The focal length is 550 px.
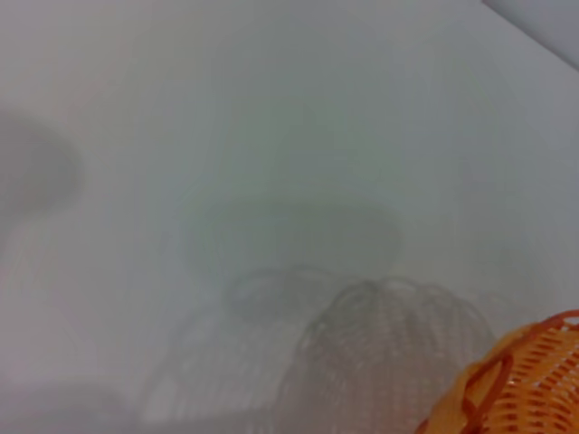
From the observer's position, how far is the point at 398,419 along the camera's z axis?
0.250m

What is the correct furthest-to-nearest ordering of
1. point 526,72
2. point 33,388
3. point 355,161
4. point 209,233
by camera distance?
point 526,72 → point 355,161 → point 209,233 → point 33,388

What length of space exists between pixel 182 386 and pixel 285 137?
117 millimetres

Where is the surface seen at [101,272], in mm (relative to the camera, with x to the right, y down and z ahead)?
(-60, 18, 183)

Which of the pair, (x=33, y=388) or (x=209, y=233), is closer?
(x=33, y=388)

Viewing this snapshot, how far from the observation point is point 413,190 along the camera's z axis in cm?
30.0

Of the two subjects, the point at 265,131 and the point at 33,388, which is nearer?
the point at 33,388

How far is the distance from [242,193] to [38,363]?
9.9 centimetres

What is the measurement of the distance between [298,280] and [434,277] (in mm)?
94

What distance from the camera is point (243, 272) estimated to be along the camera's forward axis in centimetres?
21.8

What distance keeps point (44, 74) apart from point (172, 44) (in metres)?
0.055

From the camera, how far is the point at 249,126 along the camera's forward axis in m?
0.238

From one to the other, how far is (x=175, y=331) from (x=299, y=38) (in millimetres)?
157

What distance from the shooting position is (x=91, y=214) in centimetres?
18.6

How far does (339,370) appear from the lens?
236 mm

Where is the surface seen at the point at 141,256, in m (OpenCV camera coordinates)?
(-0.050, 0.013, 0.193)

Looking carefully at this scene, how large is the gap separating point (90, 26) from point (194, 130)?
5.2 cm

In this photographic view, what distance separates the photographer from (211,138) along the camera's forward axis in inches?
8.79

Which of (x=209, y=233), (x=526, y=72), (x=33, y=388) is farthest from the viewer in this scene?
(x=526, y=72)

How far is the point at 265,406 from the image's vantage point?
21.0 cm

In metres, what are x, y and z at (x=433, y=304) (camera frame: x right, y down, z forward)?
(0.078, 0.044, 0.287)

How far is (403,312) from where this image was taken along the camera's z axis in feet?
0.888

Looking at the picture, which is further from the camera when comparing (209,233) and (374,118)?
(374,118)
